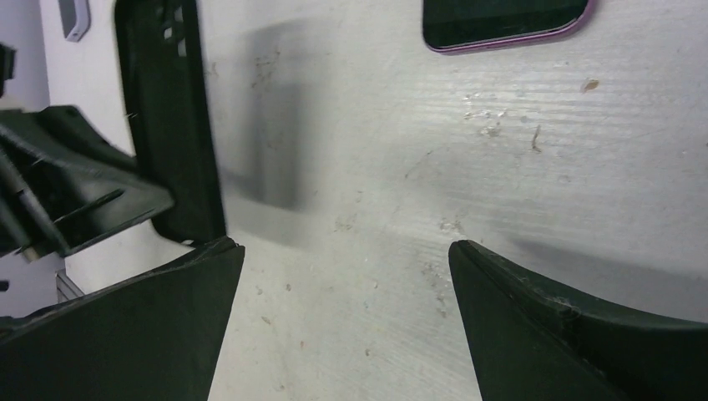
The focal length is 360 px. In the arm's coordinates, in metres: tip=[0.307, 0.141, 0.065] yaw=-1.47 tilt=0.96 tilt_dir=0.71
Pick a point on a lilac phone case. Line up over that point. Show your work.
Lilac phone case: at (568, 29)
Going straight down, the gripper lands at: (417, 222)
Gap right in the picture: about 0.067 m
Gap up in the picture: about 0.085 m
Picture right, in the arm's axes = (cos(yaw), sin(yaw)) = (cos(-1.47), sin(-1.47)) = (0.101, -0.995)
Picture up, in the arm's axes = (-sin(yaw), cos(yaw)) = (0.995, 0.101)
Move = gap right * picture right + gap up * picture up = 0.067 * (0.101, -0.995) + 0.085 * (0.995, 0.101) = (0.091, -0.058) m
Target = tip + move = (0.307, 0.141) + (0.091, -0.058) = (0.398, 0.083) m
Length of the move = sqrt(0.091^2 + (-0.058)^2) = 0.108 m
Lined up before moving (within 0.02 m)? 0.108 >= 0.02, so no
